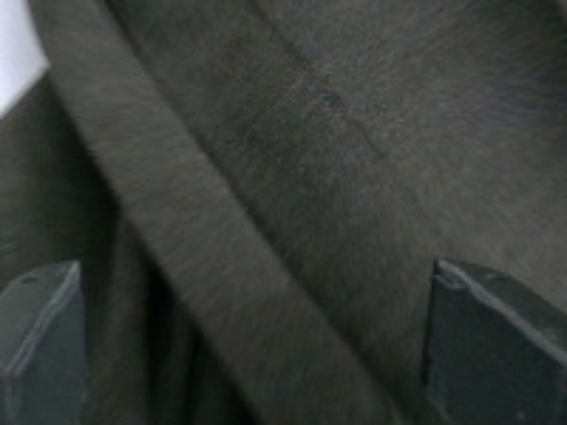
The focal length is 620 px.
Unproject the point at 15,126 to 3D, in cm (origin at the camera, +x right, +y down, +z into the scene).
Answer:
(-7.4, -2.4, 16.3)

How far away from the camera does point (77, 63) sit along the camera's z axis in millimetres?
163

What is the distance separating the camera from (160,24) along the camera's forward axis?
18.1 cm

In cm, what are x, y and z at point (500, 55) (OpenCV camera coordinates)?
(6.4, -4.7, 19.9)

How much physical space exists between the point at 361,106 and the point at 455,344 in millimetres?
99

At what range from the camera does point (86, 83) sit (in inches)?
6.32

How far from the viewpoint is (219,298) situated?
13.5 centimetres

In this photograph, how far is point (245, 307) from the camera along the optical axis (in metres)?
0.136

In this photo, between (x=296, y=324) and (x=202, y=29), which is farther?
(x=202, y=29)

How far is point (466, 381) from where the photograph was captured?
0.095 m

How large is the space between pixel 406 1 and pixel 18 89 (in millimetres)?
121

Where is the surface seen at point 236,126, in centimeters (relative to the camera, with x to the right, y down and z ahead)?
(-1.4, -2.4, 17.3)

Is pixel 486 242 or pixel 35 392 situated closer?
pixel 35 392

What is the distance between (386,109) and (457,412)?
4.24 inches

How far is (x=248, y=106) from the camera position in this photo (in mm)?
176

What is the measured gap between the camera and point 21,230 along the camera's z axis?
0.487 feet

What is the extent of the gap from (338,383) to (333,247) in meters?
0.042

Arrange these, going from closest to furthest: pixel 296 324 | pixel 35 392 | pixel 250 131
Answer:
1. pixel 35 392
2. pixel 296 324
3. pixel 250 131

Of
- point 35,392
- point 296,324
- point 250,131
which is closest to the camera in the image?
point 35,392

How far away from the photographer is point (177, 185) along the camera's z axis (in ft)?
0.492

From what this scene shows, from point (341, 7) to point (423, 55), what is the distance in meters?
0.029

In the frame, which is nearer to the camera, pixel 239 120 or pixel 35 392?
pixel 35 392

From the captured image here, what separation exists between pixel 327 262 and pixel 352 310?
0.014 metres
